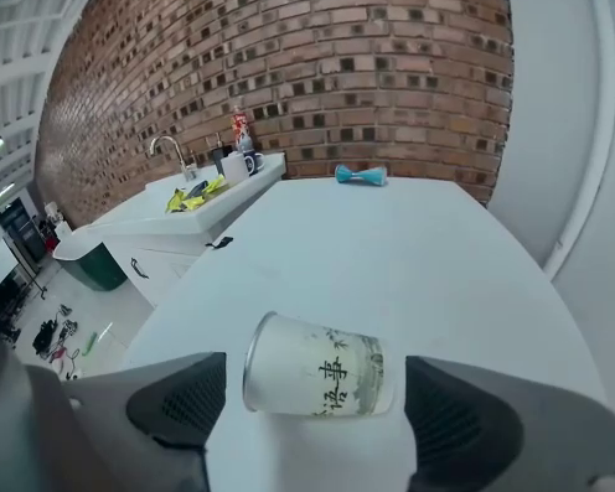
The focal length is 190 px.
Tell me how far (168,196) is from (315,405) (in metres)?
1.013

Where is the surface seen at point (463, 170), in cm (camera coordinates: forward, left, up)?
(55.4, -57.0, 29.1)

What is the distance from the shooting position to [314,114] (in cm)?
61.0

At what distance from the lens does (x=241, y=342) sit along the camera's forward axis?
0.578 feet

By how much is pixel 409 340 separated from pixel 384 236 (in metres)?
0.186

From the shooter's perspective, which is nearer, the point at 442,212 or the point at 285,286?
the point at 285,286

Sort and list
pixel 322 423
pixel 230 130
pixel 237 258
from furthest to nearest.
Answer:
pixel 230 130
pixel 237 258
pixel 322 423

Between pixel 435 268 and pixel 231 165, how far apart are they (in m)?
0.665

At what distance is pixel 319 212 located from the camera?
15.78 inches

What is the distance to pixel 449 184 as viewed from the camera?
49.5cm

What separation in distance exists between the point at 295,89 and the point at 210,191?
474 millimetres

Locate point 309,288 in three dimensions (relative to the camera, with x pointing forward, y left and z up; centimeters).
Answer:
(23.0, -0.2, -5.3)

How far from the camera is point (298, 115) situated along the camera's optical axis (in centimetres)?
62.5

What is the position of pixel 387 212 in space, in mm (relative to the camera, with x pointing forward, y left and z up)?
(369, -165, 71)

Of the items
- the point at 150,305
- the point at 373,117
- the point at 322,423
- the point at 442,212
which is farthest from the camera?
the point at 150,305

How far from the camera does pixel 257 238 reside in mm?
344

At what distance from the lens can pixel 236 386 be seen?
13.9 cm

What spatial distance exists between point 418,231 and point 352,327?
227 millimetres

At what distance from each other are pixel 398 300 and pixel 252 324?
0.554 feet

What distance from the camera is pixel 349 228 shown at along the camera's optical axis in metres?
0.334

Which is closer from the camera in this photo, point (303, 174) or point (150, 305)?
point (303, 174)

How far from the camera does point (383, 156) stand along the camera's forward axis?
63.1 centimetres

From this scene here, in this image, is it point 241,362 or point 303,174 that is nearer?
point 241,362
